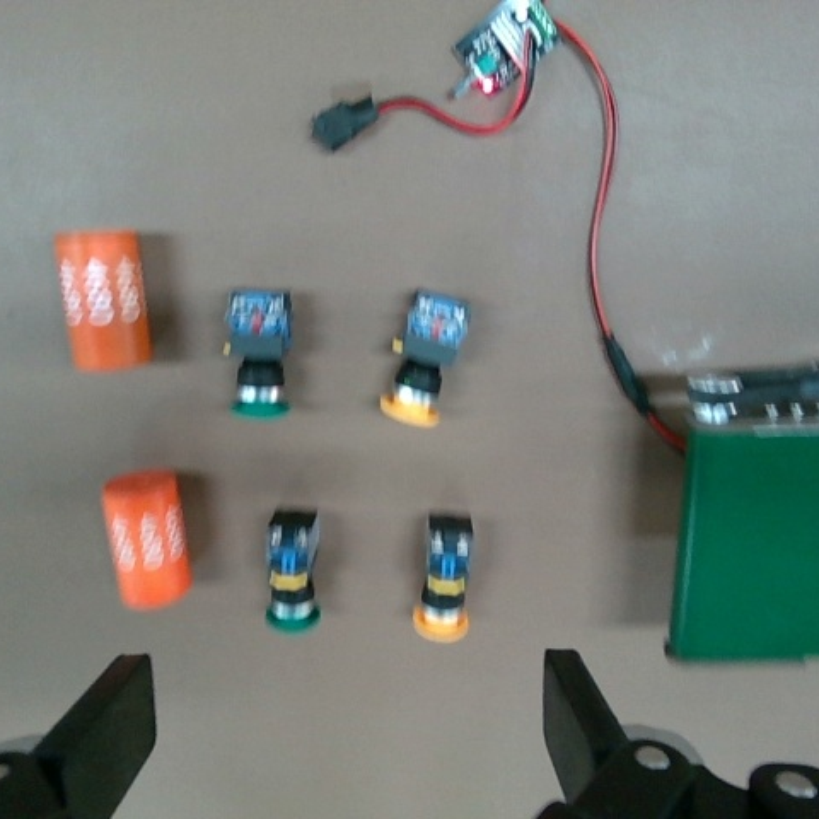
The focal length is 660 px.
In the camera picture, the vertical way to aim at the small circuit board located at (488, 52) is up.
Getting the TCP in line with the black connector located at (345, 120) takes 1.8 cm left and 21.2 cm up.
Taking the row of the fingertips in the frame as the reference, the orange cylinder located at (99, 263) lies above it.
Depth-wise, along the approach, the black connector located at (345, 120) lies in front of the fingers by 23.1 cm.
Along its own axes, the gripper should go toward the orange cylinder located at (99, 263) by 15.8 cm left and 13.1 cm up.
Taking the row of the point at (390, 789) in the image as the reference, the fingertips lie above it.
